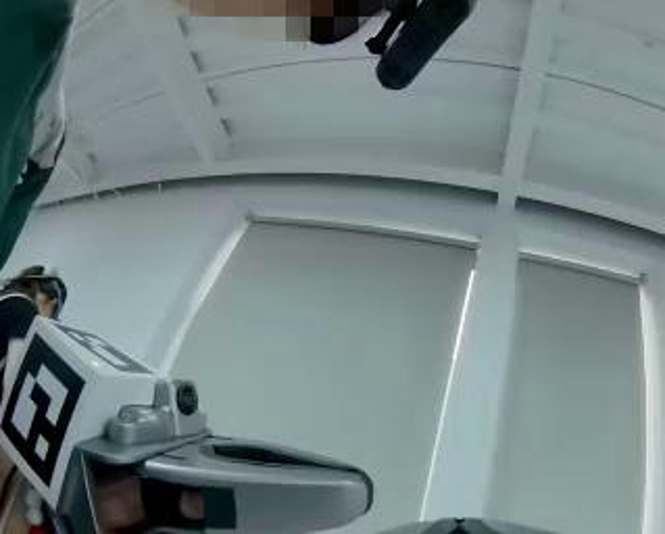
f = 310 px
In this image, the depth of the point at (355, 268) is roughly 1751 mm.
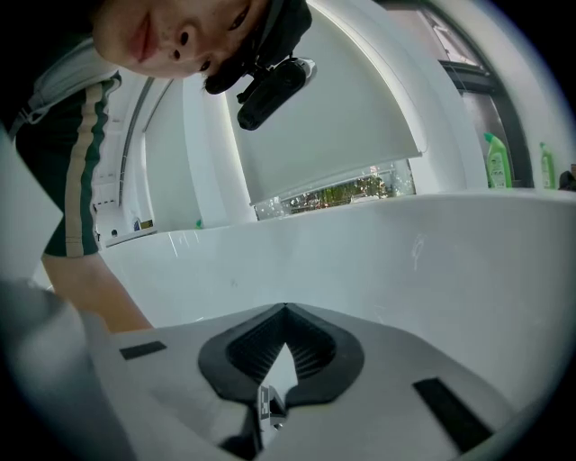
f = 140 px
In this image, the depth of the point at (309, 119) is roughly 444 mm.
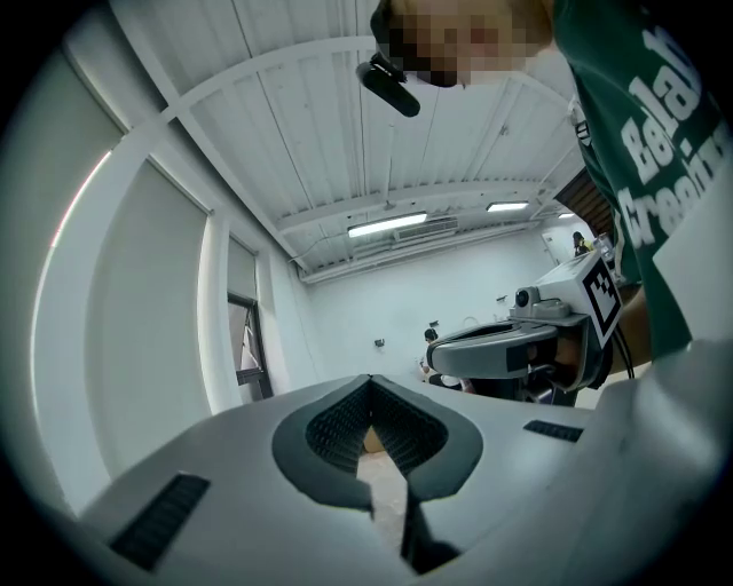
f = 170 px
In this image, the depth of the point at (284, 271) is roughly 2254 mm.
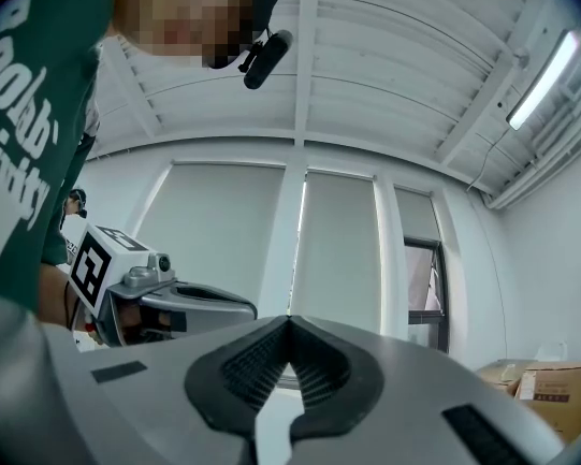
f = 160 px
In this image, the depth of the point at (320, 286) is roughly 1196 mm.
